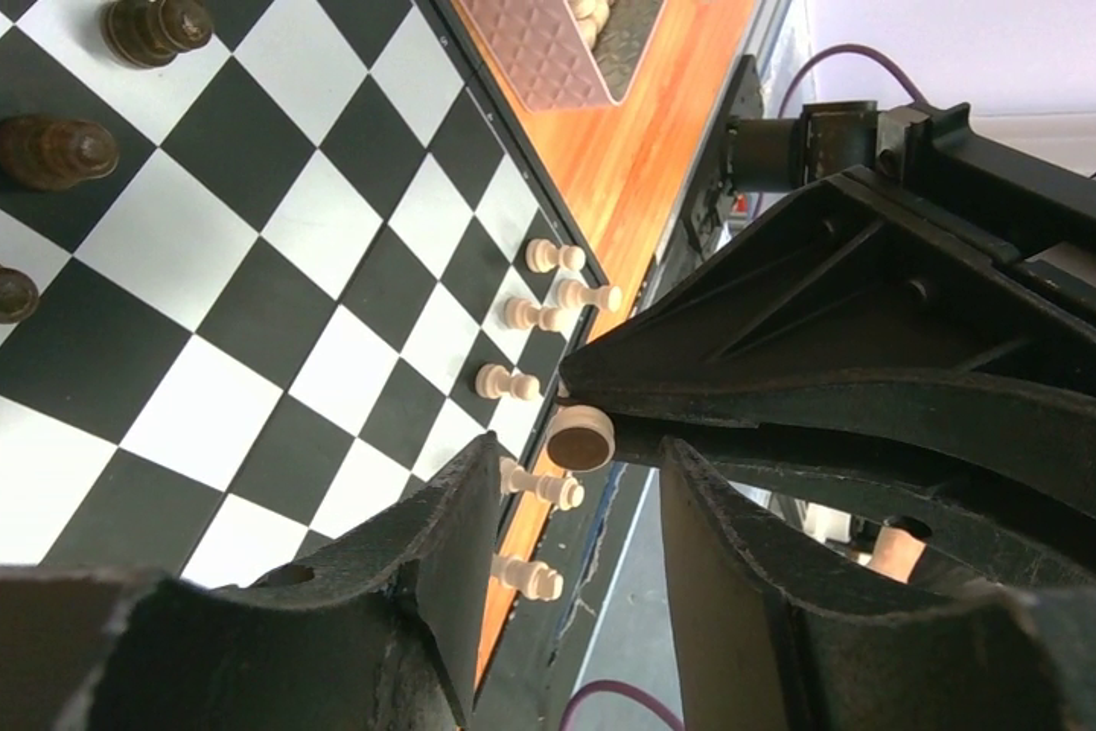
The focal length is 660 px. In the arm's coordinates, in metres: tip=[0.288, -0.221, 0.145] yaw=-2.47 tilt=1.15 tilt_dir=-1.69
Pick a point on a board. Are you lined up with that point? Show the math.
Board: at (221, 399)
Where the gripper would land if lowered vertically: (579, 448)
Error right in the image ≈ -0.016 m
Error up in the image ≈ -0.001 m
Image right, in the arm's axes = (cos(yaw), sin(yaw)) = (cos(-2.47), sin(-2.47)) = (-0.783, -0.622)
Image up, in the arm's axes = (-sin(yaw), cos(yaw)) = (0.622, -0.783)
Move = error right × image right + error up × image up = -0.016 × (-0.783, -0.622) + (-0.001) × (0.622, -0.783) = (0.012, 0.011) m
Target = tip + move = (0.288, -0.221) + (0.012, 0.011) = (0.300, -0.210) m
Length of the move = √(0.012² + 0.011²) = 0.016 m
Lined up (within 0.02 m)? 0.016 < 0.02, so yes
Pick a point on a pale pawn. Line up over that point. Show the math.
Pale pawn: at (500, 384)
Where the gripper would land if lowered vertically: (579, 448)
Error right in the image ≈ 0.106 m (measured in the arm's xy plane; from this camera angle, the point appears left of the landing spot)
Error up in the image ≈ -0.018 m (measured in the arm's xy plane; from this camera angle, the point appears above the landing spot)
Image right, in the arm's axes = (cos(yaw), sin(yaw)) = (cos(-2.47), sin(-2.47)) = (-0.783, -0.622)
Image up, in the arm's axes = (-sin(yaw), cos(yaw)) = (0.622, -0.783)
Move = error right × image right + error up × image up = 0.106 × (-0.783, -0.622) + (-0.018) × (0.622, -0.783) = (-0.094, -0.052) m
Target = tip + move = (0.288, -0.221) + (-0.094, -0.052) = (0.194, -0.273) m
Length of the move = √((-0.094)² + (-0.052)²) = 0.107 m
Already lined up (within 0.02 m)? 0.107 ≥ 0.02, so no
